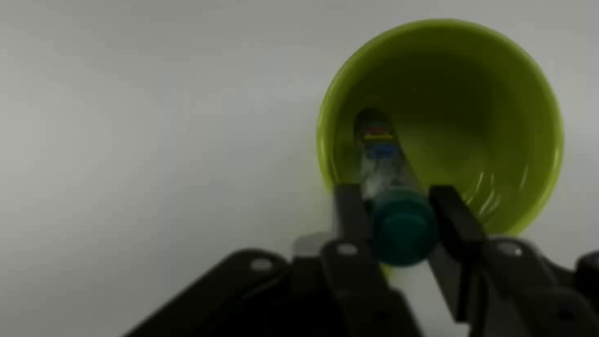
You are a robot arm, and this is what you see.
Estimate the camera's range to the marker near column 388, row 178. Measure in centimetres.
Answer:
16.6
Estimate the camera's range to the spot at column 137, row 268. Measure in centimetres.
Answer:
30.3
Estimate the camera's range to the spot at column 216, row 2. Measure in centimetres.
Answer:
30.9
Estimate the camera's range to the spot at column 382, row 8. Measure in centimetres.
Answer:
30.5
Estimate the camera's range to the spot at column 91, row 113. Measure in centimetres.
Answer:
30.8
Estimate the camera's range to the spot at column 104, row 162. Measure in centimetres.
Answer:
30.7
